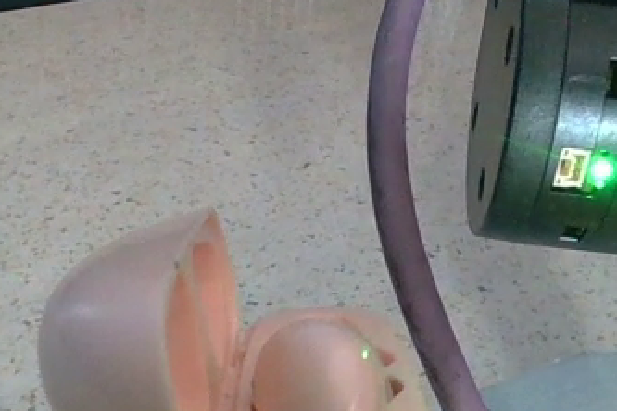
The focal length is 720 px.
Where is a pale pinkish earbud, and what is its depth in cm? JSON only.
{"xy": [321, 386], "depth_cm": 6.2}
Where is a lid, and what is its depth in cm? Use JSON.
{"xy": [141, 321], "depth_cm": 5.9}
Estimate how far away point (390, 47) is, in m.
0.121
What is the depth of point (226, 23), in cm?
57.6
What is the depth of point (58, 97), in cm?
45.1
